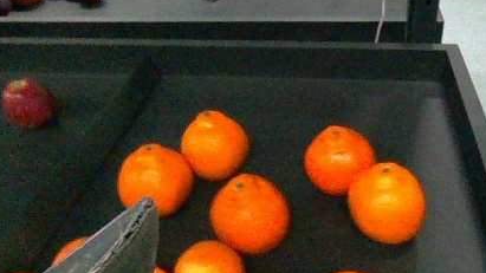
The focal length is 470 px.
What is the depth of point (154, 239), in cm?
9.8
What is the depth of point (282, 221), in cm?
56.3
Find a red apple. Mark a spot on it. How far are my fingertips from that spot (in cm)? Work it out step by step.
Where the fingertips would meet: pixel (349, 218), depth ≈ 10.0 cm
Red apple: pixel (30, 105), depth ≈ 81.9 cm
Forward = object depth − fingertip depth = 81.9 − 10.0 = 71.9 cm
Right of the fingertips ≈ -50.3 cm
Down from the fingertips ≈ -3.4 cm
Distance = √(forward² + right² + down²) = √(71.9² + (-50.3)² + (-3.4)²) = 87.8 cm
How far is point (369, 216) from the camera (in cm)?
55.7
